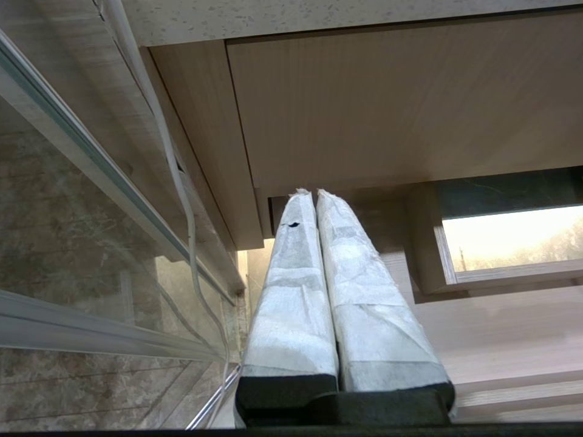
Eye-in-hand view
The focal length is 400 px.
Operator: How far off is the spot at x=401, y=37 from whoever took this picture in inches?
Robot: 12.6 in
Operator: Hey, which is nearer the camera, the spot at x=459, y=181 or the spot at x=516, y=348?
Robot: the spot at x=516, y=348
Operator: what is distance of the spot at x=213, y=283 to the camera
Give it in inches.
Robot: 26.5 in
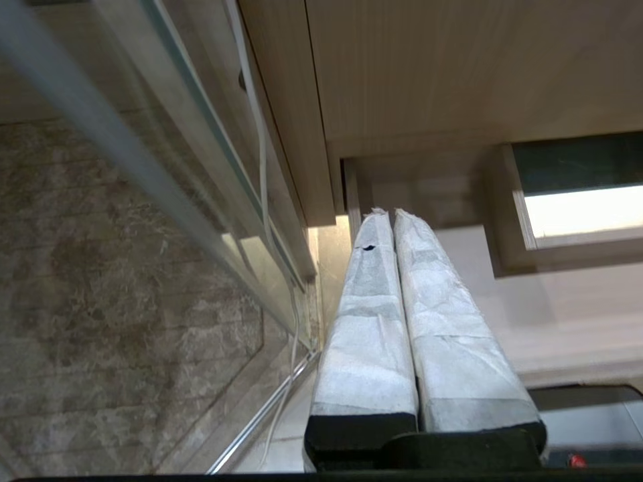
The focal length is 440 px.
Operator: How far off is the spot at x=587, y=77 from whoever took this picture in inches?
Robot: 19.8 in
Operator: Hey, which is nearer the camera, the spot at x=39, y=261 or the spot at x=637, y=331?
Robot: the spot at x=637, y=331
Operator: what is distance of the spot at x=639, y=266 to the camera
Give it in inches.
Robot: 28.5 in
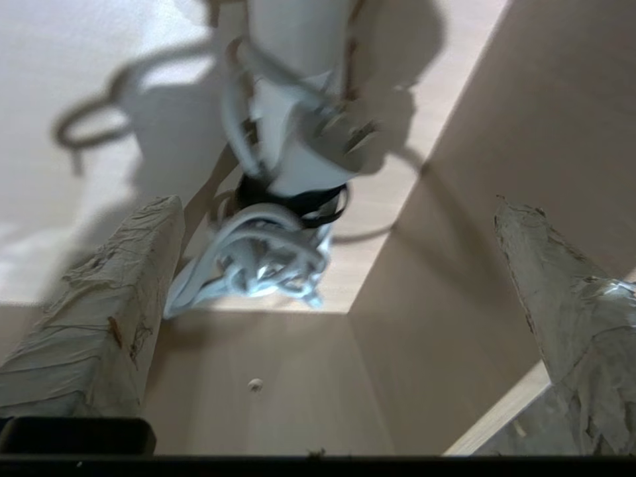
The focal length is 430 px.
Operator: How far off is the spot at x=81, y=141 from whoever took this picture in inches?
Robot: 7.2 in
Operator: Hey, which is nearer the camera, the spot at x=451, y=61 or the spot at x=215, y=419?
Robot: the spot at x=451, y=61
Operator: what is distance of the spot at x=81, y=79 to the camera
Give it in inches.
Robot: 6.5 in
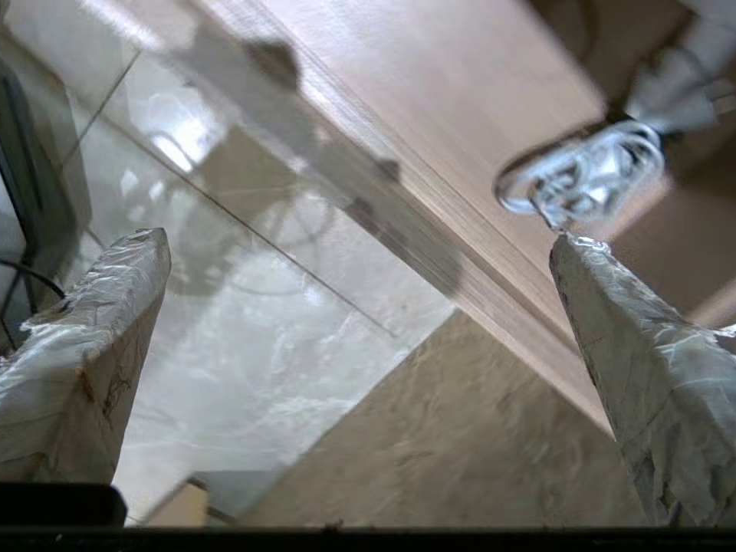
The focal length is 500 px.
Operator: How far off is the spot at x=641, y=181 from whoever took this picture in inches?
Robot: 16.4 in
Operator: Hey, which is nearer the camera, the spot at x=658, y=244 or the spot at x=53, y=26?
Robot: the spot at x=658, y=244
Operator: what is distance of the spot at x=219, y=426 to the camera
Give it in inches.
Robot: 32.0 in
